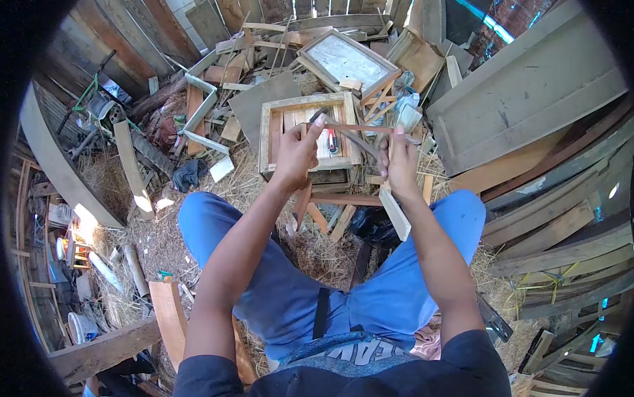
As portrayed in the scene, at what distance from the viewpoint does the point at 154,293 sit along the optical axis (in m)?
0.406

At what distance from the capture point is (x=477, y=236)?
35.4 centimetres

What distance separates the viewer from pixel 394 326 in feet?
1.248

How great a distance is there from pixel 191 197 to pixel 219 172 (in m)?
0.574

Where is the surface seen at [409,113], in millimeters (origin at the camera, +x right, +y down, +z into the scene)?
(408, -380, 812)

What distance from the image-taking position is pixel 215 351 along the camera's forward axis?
0.210 meters

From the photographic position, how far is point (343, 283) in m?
0.751

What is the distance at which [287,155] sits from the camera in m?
0.341

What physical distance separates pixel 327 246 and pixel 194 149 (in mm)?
802

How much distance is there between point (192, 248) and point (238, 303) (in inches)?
5.80

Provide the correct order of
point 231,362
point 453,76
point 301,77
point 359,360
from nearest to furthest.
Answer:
point 231,362, point 359,360, point 453,76, point 301,77

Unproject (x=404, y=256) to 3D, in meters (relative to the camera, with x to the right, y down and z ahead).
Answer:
(0.200, 0.134, 0.438)

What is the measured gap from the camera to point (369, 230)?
70.9 centimetres

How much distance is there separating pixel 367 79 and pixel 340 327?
74.5cm

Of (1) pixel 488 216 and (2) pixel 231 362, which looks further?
(1) pixel 488 216

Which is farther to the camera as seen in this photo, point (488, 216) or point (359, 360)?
point (488, 216)

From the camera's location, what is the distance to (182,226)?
1.197 ft

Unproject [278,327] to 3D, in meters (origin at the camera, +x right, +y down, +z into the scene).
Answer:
(-0.087, 0.277, 0.385)

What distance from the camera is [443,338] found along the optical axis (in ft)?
0.795

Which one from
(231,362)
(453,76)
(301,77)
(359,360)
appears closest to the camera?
(231,362)

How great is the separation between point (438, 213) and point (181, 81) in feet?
5.040

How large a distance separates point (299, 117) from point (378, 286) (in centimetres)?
54.5
